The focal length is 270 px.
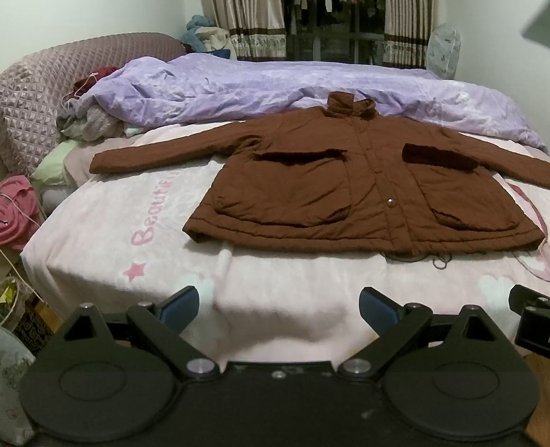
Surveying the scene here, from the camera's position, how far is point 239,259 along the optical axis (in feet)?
1.068

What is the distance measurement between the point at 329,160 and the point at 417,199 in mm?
175

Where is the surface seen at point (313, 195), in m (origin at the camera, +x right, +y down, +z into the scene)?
(0.058, -0.042, 0.391)

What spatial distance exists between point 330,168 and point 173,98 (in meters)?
0.768

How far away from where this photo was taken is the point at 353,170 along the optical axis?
1.451 ft

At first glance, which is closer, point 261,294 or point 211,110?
point 261,294

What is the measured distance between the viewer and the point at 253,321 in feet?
0.891

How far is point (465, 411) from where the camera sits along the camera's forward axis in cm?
3.4

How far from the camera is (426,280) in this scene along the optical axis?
0.276 metres

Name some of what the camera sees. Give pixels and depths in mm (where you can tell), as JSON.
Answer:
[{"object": "pink bed sheet", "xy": [130, 213], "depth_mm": 416}, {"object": "large brown padded jacket", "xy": [345, 191], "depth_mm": 395}, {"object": "purple duvet", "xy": [274, 88]}, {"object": "quilted headboard", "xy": [31, 99]}]

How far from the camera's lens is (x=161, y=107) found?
826 millimetres

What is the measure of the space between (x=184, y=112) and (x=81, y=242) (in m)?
0.612

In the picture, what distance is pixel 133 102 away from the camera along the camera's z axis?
82.3 centimetres

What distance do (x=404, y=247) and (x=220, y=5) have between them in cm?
299.1

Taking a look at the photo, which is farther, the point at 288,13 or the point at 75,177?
the point at 288,13

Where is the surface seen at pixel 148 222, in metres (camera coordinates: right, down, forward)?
(-0.204, -0.002, 0.391)

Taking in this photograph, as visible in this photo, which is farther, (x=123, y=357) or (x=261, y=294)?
(x=261, y=294)

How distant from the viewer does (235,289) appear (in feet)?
0.951
